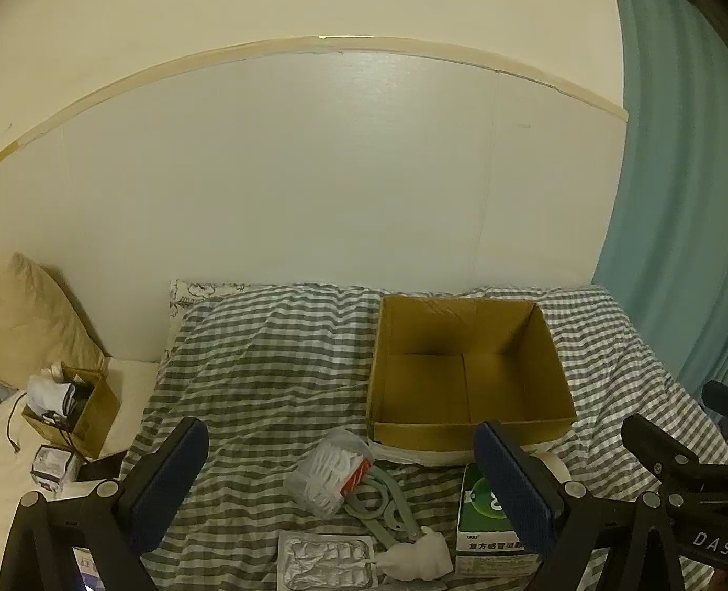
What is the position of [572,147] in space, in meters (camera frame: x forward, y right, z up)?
(0.445, 0.377, 0.274)

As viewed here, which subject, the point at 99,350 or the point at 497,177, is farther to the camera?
the point at 99,350

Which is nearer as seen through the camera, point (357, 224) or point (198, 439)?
point (198, 439)

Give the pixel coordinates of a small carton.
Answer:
(52,466)

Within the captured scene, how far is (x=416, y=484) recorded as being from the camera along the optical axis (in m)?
0.313

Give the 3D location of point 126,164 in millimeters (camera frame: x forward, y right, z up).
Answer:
(415, -405, 243)

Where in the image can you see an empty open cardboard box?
[467, 374]

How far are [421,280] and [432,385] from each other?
22.1cm

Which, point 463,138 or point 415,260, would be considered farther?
point 415,260

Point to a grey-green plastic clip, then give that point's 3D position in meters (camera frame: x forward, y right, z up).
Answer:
(383, 504), at (0.287, 0.024, -0.219)

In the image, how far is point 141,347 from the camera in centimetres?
62.5

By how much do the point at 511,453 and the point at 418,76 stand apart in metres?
0.489

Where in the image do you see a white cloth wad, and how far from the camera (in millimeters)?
(417, 554), 225 millimeters

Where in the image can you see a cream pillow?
(22, 327)

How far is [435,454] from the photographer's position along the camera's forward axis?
0.301 meters

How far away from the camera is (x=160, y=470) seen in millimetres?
64

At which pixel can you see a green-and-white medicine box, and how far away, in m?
[491,525], 0.240 m

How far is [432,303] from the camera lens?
1.344 feet

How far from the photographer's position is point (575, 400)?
39.9cm

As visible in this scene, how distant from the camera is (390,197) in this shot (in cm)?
49.9

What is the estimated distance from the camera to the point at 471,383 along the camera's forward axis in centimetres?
42.3

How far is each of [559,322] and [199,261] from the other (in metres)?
0.675

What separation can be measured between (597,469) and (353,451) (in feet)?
1.114
